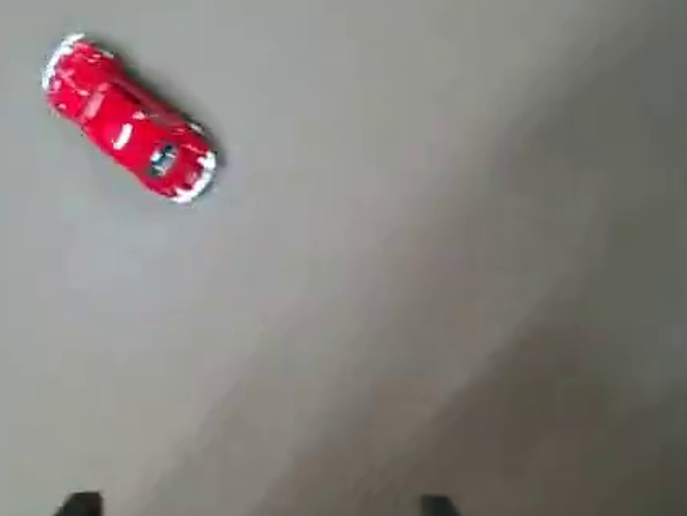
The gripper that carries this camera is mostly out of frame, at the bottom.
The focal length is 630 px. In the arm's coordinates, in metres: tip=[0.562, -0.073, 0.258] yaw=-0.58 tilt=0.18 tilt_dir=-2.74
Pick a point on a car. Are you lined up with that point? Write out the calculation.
Car: at (128, 119)
Going straight down, the gripper lands at: (331, 278)
Gap right in the image ~ -0.117 m
Gap up in the image ~ 0.099 m
Image right, in the arm's axes = (cos(yaw), sin(yaw)) = (cos(-0.58), sin(-0.58)) = (0.836, -0.548)
Image up, in the arm's axes = (-sin(yaw), cos(yaw)) = (0.548, 0.836)
Move = gap right * image right + gap up * image up = -0.117 * (0.836, -0.548) + 0.099 * (0.548, 0.836) = (-0.044, 0.147) m
Target = tip + move = (0.562, -0.073) + (-0.044, 0.147) = (0.518, 0.074) m
Distance to move = sqrt((-0.044)**2 + 0.147**2) = 0.153 m
Lined up (within 0.02 m)? 0.153 >= 0.02, so no
